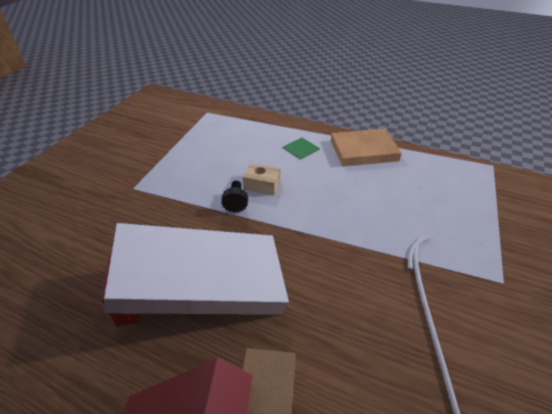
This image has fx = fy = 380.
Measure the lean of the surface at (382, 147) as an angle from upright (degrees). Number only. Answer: 90
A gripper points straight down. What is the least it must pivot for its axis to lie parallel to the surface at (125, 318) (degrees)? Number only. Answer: 0
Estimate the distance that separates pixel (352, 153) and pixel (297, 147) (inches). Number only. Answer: 4.8
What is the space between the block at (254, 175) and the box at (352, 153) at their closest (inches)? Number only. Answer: 5.3
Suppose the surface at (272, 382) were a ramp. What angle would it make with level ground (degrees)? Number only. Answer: 0
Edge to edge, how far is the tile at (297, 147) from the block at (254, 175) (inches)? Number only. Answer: 3.2
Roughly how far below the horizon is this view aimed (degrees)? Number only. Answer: 43
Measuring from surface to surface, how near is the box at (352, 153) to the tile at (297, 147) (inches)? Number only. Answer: 1.2
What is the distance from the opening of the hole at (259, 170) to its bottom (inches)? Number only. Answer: 0.5
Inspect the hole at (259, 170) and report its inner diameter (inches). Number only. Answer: 0.9
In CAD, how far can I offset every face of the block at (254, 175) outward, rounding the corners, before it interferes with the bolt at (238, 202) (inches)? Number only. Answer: 0.5
